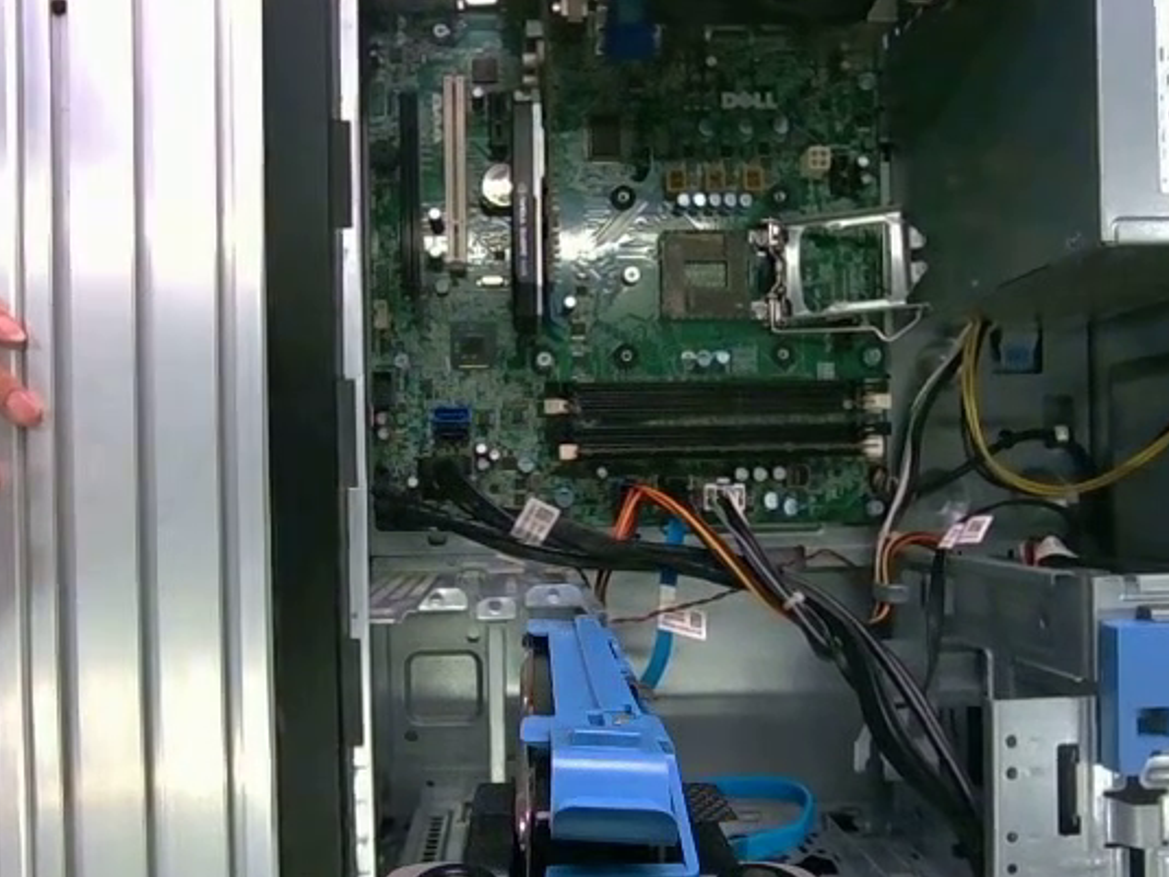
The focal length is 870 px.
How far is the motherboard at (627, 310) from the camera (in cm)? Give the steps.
Real span ~ 20.1 cm
Edges: (627, 60), (627, 482)
Span in the image = 482 - 60 = 422 px
Distance = focal length * real span / span in the image = 870 * 20.1 / 422 = 41.4 cm
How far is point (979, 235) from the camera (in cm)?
34.4
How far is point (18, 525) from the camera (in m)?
0.418
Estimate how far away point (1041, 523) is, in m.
0.415
